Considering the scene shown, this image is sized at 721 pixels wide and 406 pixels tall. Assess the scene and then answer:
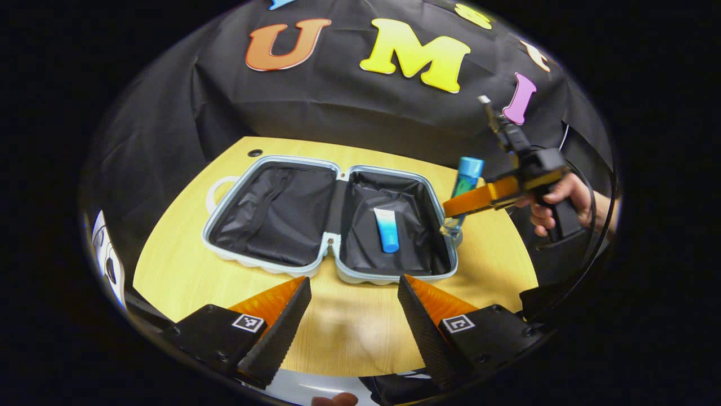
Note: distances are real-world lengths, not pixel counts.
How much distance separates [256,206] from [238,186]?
2.49 inches

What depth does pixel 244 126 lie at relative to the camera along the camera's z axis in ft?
1.77

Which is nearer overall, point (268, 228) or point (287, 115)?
point (268, 228)

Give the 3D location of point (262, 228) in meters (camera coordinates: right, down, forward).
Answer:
(-0.173, 0.048, 0.280)

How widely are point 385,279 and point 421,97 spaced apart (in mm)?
621

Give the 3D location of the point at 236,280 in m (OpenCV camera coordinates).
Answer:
(-0.213, 0.148, 0.227)

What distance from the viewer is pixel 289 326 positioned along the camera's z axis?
0.261 ft

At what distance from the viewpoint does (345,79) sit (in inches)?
17.26

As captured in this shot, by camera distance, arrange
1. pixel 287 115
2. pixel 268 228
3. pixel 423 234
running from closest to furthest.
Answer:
1. pixel 268 228
2. pixel 423 234
3. pixel 287 115

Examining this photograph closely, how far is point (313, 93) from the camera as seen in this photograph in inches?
18.68

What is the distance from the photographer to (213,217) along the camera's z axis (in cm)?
23.2

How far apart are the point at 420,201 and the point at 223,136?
792 mm

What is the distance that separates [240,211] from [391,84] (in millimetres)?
595

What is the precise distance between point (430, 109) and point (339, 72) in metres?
0.34

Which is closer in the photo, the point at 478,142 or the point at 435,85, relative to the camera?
the point at 435,85

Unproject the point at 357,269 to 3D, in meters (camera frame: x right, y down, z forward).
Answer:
(-0.003, 0.122, 0.280)

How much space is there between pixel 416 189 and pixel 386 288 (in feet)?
1.02

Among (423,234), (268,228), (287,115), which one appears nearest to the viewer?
(268,228)

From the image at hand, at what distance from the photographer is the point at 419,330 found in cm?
7.8

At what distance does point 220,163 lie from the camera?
1.436ft

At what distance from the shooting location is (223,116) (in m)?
0.46

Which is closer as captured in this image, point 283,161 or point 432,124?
point 283,161

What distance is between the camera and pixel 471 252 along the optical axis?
1.316 ft
